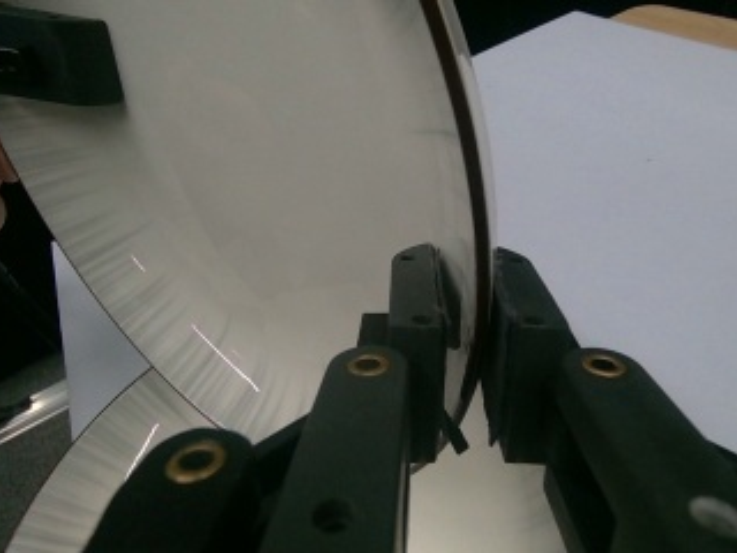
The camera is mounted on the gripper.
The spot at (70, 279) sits 13.2 inches from the camera.
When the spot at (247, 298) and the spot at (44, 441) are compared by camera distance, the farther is the spot at (44, 441).
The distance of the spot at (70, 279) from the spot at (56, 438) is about 41.9 inches.
